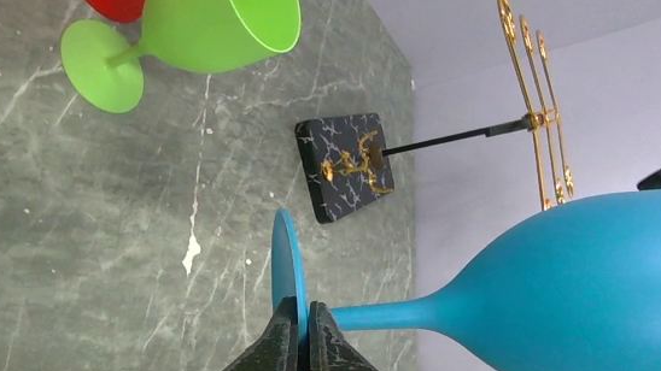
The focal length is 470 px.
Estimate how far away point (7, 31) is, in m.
0.321
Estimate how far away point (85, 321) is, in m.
0.348
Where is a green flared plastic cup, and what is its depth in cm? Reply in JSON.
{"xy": [217, 15], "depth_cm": 27.4}
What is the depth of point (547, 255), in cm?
15.1
